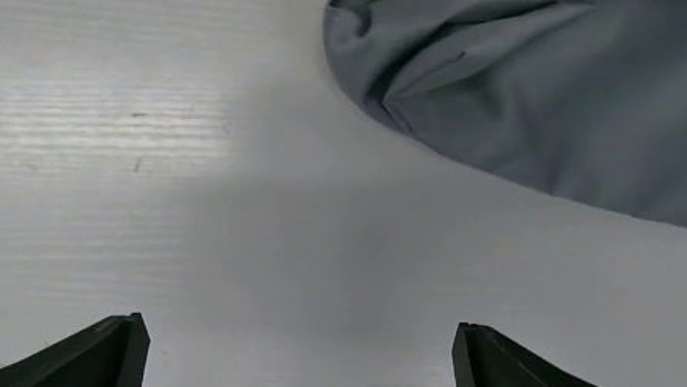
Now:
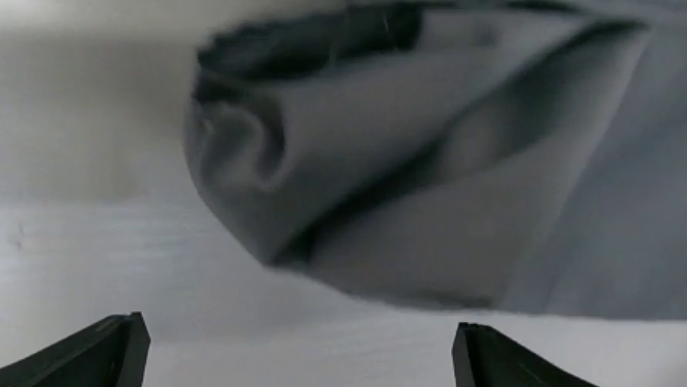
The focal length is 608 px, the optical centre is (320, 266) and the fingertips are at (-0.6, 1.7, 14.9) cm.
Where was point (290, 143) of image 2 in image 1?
[372, 26]
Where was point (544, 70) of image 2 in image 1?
[524, 14]
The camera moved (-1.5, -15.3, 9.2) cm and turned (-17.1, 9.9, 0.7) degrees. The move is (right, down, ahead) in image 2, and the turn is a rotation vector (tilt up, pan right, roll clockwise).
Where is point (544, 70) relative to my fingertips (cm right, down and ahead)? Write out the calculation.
In image 1: (524, 14)
Lens distortion: small
Without the rotation = (524, 14) rotated by (17.1, -9.9, -0.7) degrees = (435, -220)
Disparity in y = -220 - 70 = -290 px
Pixels from centre = -220 - 266 = -486 px
Depth = (focal length * move down - pixels from centre * move ahead) / disparity = (608 * (-15.3) - (-486) * 9.2) / (-290) = (-9302.4 - (-4471.2)) / (-290) = -4831.2 / (-290) = 16.7 cm
Right of the camera = (x - centre x) * depth / focal length = (544 - 320) * 16.7 / 608 = 6.2 cm
Down from the camera = (y - centre y) * depth / focal length = (70 - 266) * 16.7 / 608 = -5.4 cm
Offset = (right, down, depth) - fingertips = (6.2, -5.4, 16.7) - (-0.6, 1.7, 14.9) = (6.8, -7.1, 1.8) cm
Would the fingertips close on that exact spot? no
